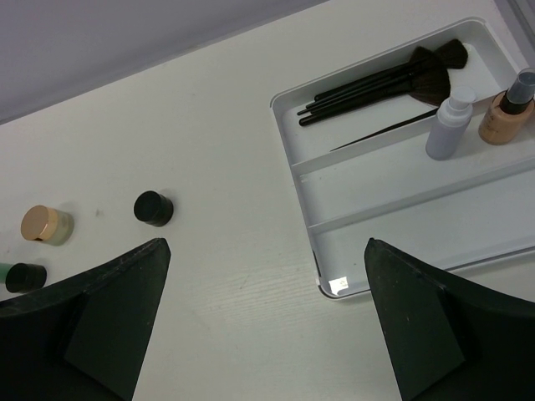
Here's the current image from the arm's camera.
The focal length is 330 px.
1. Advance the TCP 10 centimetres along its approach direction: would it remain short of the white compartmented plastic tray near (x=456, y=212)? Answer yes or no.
yes
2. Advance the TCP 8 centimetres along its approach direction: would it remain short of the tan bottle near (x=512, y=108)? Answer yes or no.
yes
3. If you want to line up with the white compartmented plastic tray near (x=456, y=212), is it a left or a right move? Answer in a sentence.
The white compartmented plastic tray near (x=456, y=212) lies to the gripper's right.
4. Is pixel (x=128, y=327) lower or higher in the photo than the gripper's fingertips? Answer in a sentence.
Pixel (x=128, y=327) is lower in the photo.
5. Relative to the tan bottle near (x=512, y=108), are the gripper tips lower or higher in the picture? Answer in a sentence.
In the picture, the gripper tips appear lower than the tan bottle near (x=512, y=108).
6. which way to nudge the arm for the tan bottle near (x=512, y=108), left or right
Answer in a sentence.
Relative to the gripper, the tan bottle near (x=512, y=108) is on the right.
